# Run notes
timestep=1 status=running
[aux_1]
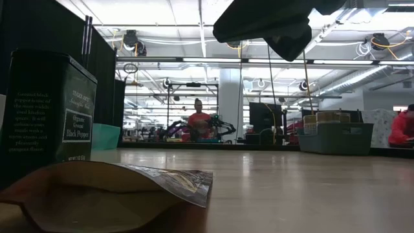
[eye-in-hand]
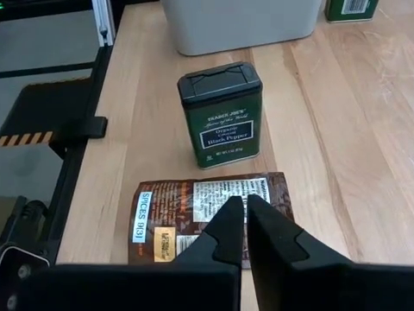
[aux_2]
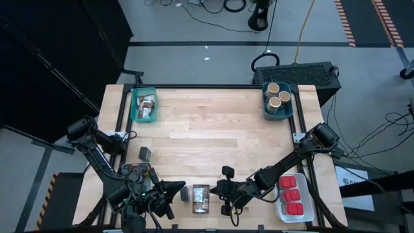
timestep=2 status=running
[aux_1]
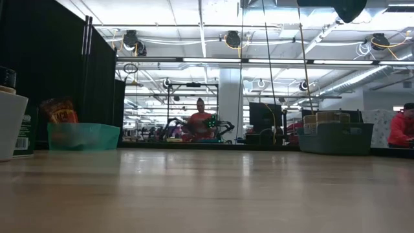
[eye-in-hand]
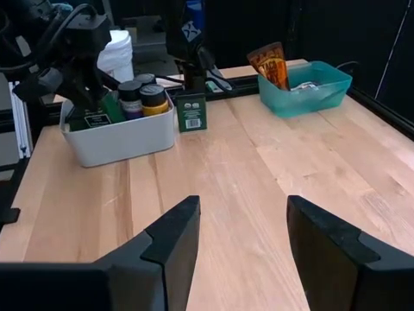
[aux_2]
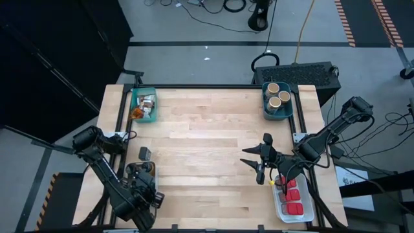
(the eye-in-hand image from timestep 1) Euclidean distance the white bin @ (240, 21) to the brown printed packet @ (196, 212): 22.2 cm
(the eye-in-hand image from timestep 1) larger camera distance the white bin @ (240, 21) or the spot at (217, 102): the white bin @ (240, 21)
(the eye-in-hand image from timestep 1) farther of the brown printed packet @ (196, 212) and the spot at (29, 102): the spot at (29, 102)
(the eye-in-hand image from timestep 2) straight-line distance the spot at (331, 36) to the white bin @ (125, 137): 122.5 cm
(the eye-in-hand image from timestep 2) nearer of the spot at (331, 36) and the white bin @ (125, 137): the white bin @ (125, 137)
